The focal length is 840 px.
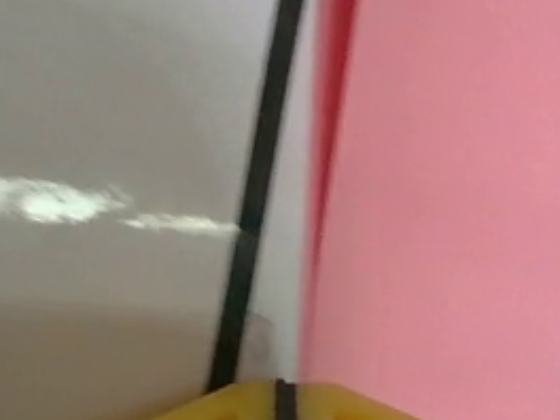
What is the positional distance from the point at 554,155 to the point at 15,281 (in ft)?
0.267

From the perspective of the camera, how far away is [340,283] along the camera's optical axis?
4.02 inches

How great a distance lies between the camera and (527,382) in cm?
12.9

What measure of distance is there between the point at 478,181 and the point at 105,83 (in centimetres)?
5.7

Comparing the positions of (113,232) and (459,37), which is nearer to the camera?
(113,232)

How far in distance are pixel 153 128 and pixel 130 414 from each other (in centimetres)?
2.9

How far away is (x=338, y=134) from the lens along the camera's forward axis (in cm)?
9.8

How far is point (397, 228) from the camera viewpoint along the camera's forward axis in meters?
0.107

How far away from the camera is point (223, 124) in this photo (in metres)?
0.088

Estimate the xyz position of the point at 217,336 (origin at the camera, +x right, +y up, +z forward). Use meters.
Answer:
(-0.007, -0.013, 0.092)

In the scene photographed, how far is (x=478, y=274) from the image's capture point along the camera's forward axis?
118 mm

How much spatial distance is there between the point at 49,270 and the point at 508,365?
7.3 centimetres

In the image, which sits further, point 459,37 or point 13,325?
point 459,37

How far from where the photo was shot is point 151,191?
0.084m

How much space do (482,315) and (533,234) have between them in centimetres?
1.5

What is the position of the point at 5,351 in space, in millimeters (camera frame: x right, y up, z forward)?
(-25, -13, 78)

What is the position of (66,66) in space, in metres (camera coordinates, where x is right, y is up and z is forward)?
(-0.020, 0.013, 0.077)

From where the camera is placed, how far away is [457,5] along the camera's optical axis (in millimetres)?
107

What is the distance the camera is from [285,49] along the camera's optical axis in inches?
3.60

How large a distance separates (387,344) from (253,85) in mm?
39
